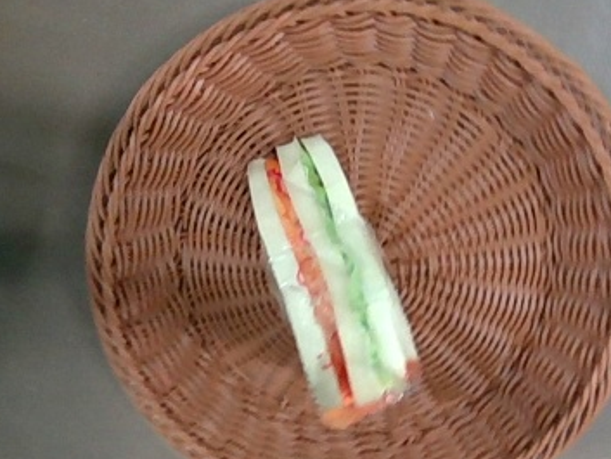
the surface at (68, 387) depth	0.439 m
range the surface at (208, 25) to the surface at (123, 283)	0.149 m
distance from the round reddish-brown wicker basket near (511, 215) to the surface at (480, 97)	0.066 m
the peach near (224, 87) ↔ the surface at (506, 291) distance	not in this picture
